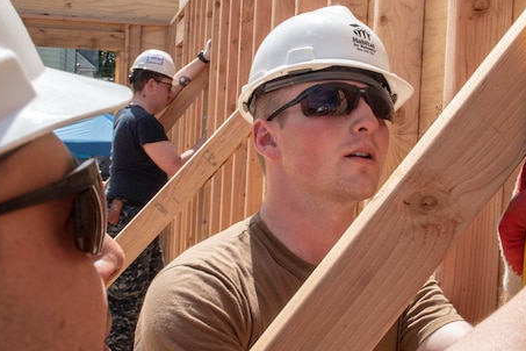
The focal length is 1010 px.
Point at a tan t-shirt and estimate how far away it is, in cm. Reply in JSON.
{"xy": [235, 321], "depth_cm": 144.0}
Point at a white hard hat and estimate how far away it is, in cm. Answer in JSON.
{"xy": [319, 54], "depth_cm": 168.9}
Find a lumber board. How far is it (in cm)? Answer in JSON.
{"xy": [364, 276], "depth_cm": 97.9}
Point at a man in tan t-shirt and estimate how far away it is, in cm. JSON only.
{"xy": [290, 230], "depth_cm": 162.1}
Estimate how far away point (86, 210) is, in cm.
86.0
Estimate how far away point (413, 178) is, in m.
0.97
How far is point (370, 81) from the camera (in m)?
1.68
